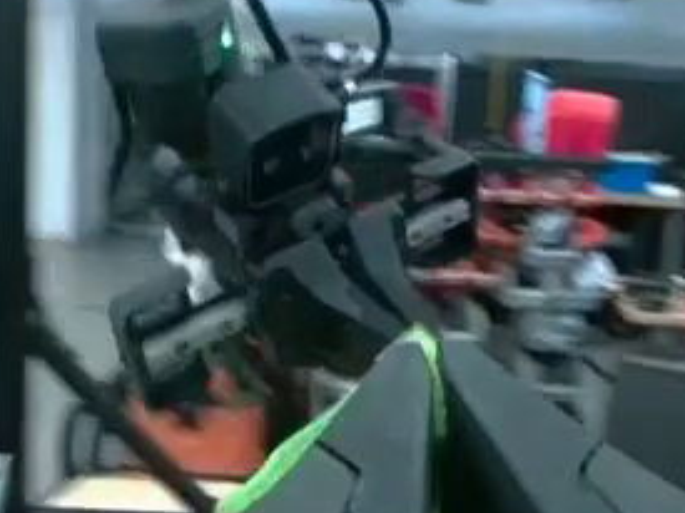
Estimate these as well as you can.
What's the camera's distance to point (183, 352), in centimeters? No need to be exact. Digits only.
32
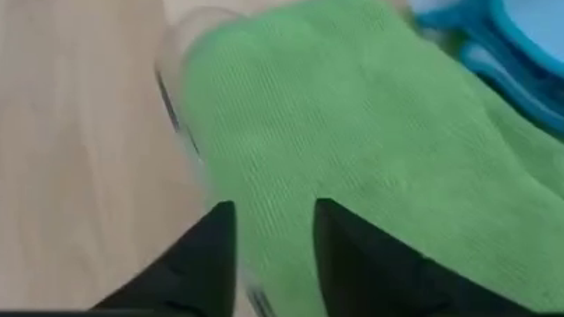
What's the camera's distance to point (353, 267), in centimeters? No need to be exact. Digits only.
8
